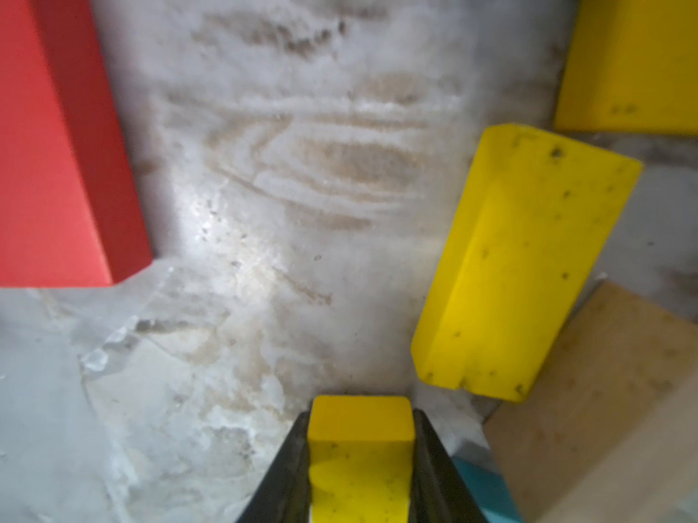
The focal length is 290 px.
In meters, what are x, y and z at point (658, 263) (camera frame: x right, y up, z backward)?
(0.087, -0.001, -0.078)

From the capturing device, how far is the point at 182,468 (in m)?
0.107

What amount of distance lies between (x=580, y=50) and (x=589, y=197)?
0.094 feet

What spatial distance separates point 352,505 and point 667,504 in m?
0.078

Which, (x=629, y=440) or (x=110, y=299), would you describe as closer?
(x=629, y=440)

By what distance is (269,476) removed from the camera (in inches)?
2.73

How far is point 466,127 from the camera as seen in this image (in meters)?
0.069

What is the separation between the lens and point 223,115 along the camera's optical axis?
6.9 centimetres

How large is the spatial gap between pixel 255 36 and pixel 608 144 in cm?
8.6

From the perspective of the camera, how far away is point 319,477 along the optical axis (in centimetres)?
8.0

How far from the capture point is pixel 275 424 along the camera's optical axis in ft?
0.326

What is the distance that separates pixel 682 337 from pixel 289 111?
9.8 centimetres

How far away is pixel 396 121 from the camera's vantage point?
0.226 feet

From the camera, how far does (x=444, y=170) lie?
0.072 meters

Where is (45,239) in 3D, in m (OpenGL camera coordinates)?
(-0.063, 0.004, -0.064)

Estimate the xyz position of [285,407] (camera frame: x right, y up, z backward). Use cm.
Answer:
(-2.1, -4.5, -9.7)

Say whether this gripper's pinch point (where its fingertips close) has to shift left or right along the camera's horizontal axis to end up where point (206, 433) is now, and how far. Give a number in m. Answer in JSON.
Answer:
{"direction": "left", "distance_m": 0.053}

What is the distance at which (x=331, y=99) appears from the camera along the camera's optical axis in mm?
68

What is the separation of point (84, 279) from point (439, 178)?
0.084 metres

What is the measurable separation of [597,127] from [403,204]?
0.042 m

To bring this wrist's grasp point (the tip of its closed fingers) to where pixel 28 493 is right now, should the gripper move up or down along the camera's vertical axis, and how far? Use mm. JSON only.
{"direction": "down", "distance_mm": 28}

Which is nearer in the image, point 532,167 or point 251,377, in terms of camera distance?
point 532,167

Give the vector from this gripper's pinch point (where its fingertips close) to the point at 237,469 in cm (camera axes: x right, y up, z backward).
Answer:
(-4.4, -1.9, -1.1)

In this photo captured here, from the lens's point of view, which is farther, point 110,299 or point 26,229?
point 110,299

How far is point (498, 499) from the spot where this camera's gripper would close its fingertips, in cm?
5.2
